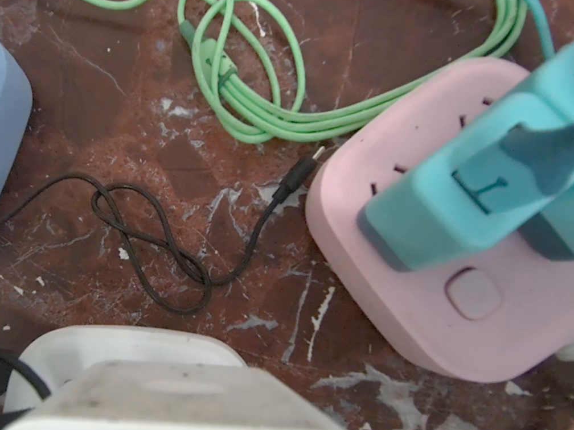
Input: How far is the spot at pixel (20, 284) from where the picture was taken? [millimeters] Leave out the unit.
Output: 155
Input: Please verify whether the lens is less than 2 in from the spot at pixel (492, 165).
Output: no
